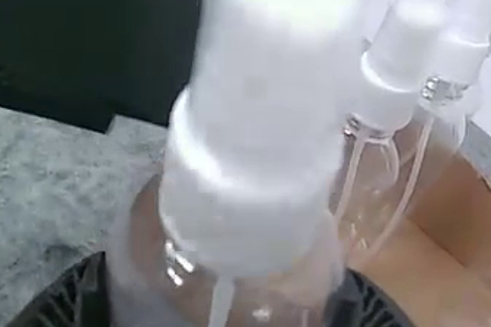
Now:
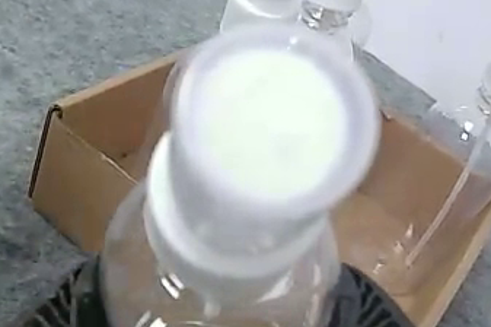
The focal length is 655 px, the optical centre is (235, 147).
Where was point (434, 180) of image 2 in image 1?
out of view
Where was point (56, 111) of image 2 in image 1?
hidden
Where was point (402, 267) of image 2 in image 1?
out of view
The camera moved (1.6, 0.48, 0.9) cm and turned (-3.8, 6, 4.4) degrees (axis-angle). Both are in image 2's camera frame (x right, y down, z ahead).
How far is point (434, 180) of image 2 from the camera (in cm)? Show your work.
Same point in image 1: out of view, so can't triangulate
Depth ≈ 31.6 cm
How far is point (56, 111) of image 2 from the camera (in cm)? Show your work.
Same point in image 1: hidden, so can't triangulate
Depth ≈ 24.0 cm
